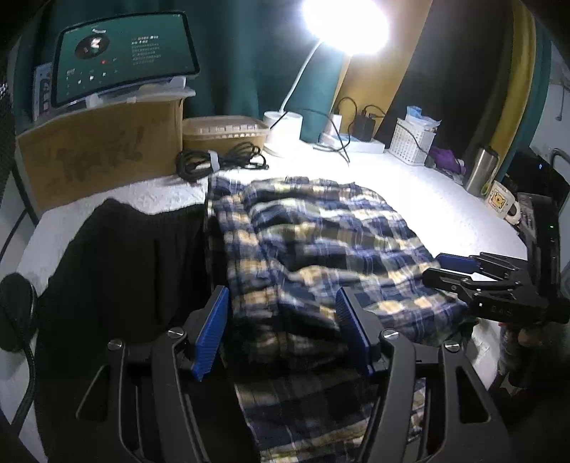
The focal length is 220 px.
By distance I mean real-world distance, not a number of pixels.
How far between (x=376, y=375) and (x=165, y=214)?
0.788 feet

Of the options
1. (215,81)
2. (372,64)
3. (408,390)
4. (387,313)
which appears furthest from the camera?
(372,64)

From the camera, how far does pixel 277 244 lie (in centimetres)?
14.5

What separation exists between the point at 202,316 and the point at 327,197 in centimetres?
17.8

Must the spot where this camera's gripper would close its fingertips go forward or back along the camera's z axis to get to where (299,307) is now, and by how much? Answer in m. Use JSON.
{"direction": "back", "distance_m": 0.021}

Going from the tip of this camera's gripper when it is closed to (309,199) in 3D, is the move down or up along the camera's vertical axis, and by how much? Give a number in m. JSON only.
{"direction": "up", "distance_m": 0.069}

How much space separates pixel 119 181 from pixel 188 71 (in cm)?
20.6

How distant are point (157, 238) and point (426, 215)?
0.41m

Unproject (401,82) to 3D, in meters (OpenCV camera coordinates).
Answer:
(0.324, -0.425, 0.430)

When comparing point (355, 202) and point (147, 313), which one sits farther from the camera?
point (355, 202)

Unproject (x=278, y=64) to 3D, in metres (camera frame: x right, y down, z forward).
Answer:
(-0.012, -0.334, 0.332)

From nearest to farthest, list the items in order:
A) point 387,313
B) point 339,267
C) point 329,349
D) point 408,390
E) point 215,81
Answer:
point 408,390 < point 329,349 < point 387,313 < point 339,267 < point 215,81

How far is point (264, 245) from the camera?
0.470ft

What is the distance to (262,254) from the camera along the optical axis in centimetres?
13.7

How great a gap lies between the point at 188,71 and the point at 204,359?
0.38 metres

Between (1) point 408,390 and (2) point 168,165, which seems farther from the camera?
(2) point 168,165

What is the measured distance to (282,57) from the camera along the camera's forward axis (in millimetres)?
317

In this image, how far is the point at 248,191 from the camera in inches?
7.10

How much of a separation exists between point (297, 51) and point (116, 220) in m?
0.40

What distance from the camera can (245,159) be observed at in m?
0.35

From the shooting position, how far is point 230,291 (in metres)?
0.12

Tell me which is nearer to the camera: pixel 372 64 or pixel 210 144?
pixel 210 144

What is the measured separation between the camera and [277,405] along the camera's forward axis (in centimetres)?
9.5

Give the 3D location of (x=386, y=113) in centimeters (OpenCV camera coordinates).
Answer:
(29.8, -35.6, 51.4)

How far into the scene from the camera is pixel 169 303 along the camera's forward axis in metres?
0.14

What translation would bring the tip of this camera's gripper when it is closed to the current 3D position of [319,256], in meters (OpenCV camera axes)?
(0.024, -0.020, 0.016)

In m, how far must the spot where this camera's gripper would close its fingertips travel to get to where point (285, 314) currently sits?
0.02
